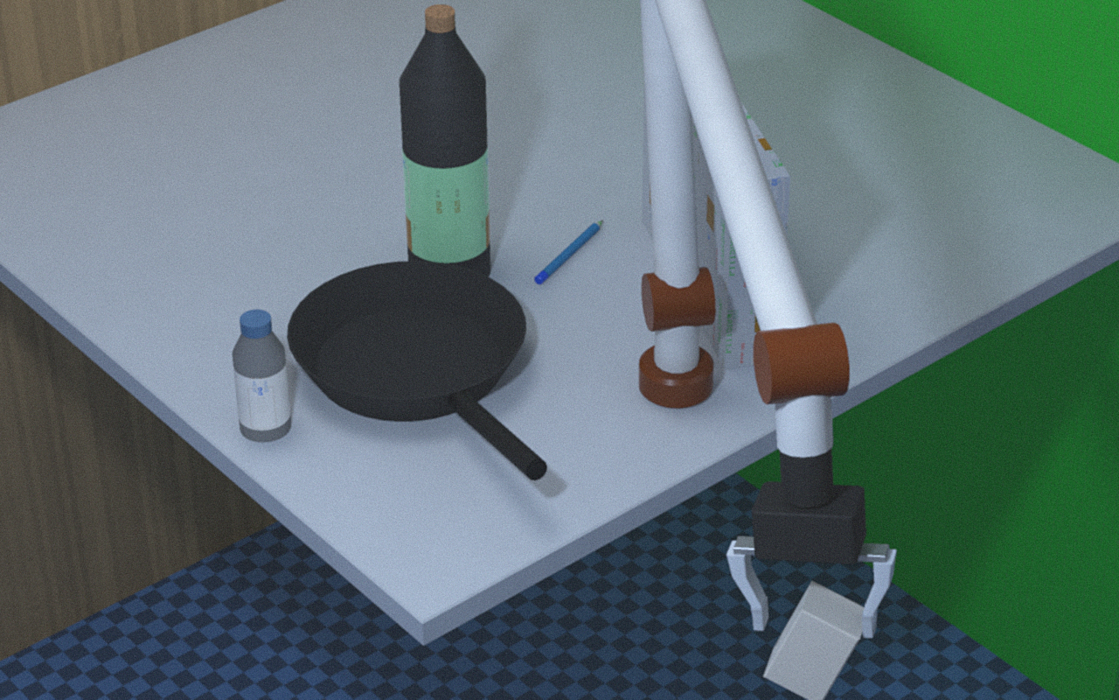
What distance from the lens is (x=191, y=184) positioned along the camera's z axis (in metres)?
2.79

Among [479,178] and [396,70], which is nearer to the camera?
[479,178]

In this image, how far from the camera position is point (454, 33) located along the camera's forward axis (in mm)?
2470

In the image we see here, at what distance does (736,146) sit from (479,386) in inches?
18.45

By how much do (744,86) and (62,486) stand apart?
105.3 cm

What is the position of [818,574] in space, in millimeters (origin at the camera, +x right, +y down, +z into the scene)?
(363, 314, 3476)

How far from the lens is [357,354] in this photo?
2.52m

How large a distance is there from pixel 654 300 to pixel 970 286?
418 millimetres

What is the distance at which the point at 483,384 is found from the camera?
2422 mm

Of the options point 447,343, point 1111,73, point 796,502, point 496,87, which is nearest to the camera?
point 796,502

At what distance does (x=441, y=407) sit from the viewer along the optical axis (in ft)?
7.93

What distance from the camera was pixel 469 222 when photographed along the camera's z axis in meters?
2.57

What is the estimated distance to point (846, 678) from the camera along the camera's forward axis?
130.16 inches

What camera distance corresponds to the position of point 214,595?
344.7cm

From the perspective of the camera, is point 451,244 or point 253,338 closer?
point 253,338

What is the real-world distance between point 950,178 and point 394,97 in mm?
662

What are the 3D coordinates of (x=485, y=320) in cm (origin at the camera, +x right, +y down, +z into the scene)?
(-7.6, -3.0, 255.2)
